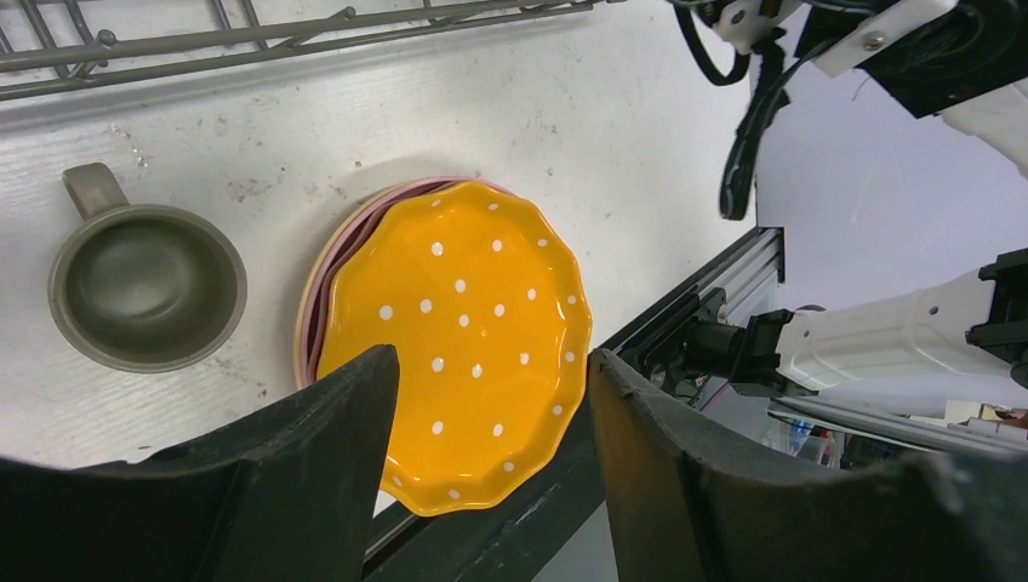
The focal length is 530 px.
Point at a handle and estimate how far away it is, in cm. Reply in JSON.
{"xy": [91, 182], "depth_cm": 19.3}
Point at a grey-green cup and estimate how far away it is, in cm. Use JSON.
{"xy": [148, 273], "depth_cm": 23.7}
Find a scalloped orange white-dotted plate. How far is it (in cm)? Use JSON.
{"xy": [458, 285], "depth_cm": 32.0}
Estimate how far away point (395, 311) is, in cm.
29.3
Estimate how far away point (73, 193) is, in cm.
19.3
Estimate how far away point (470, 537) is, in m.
0.418
